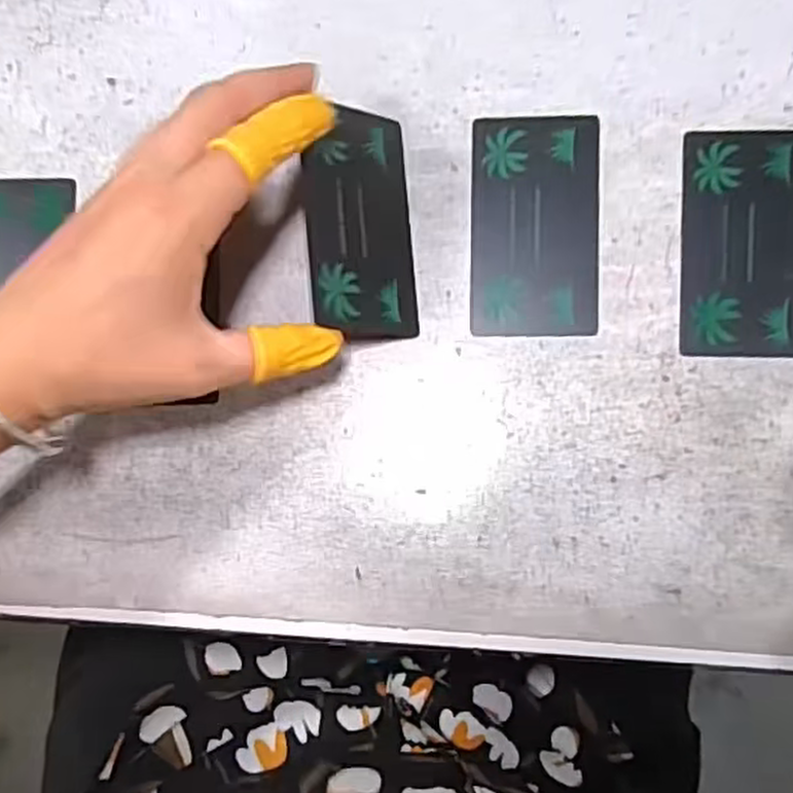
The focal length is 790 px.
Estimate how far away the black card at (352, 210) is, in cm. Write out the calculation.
Opposite edges: (343, 106), (365, 342)
Physical size ≈ 8.9 cm
Size in the image = √((365 - 343)² + (342 - 106)²) = 237 px
Distance = focal length · physical size / size in the image = 790 · 8.9 / 237 = 29.7 cm
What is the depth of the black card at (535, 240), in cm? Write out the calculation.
Opposite edges: (535, 117), (533, 337)
Physical size ≈ 8.6 cm
Size in the image = √((535 - 533)² + (337 - 117)²) = 220 px
Distance = focal length · physical size / size in the image = 790 · 8.6 / 220 = 30.9 cm
